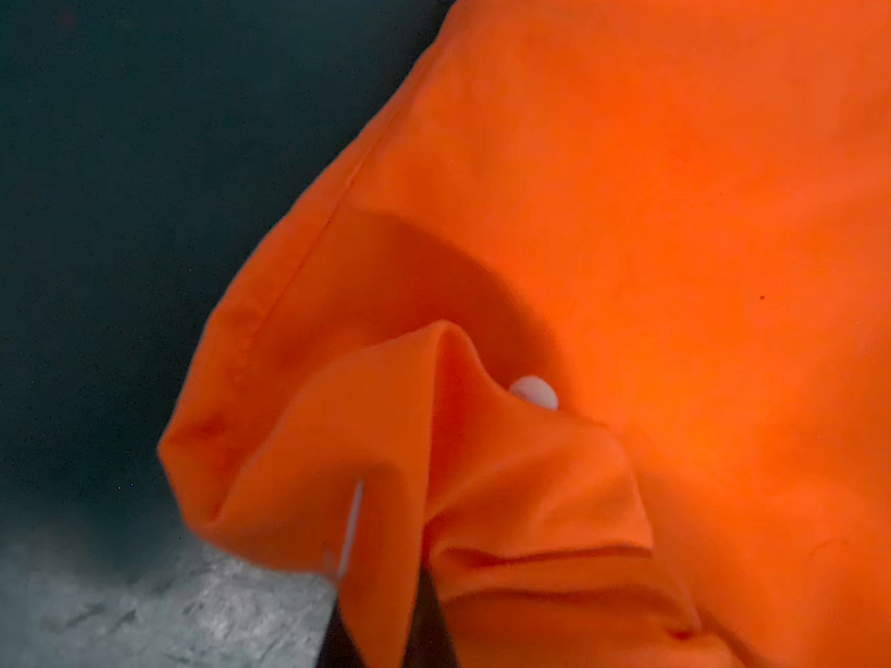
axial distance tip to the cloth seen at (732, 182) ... 8.5cm
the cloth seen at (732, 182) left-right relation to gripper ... right
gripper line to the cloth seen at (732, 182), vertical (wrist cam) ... 5.1cm up
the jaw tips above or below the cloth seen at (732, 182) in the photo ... below
